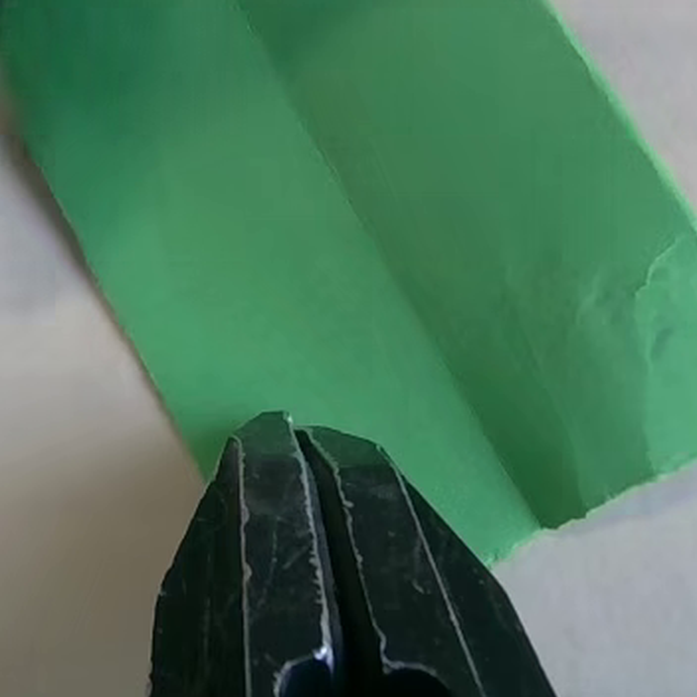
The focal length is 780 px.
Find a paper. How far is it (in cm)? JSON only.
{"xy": [361, 202], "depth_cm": 12.5}
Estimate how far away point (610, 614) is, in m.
0.104
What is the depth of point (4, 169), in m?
0.126
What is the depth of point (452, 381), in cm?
11.5
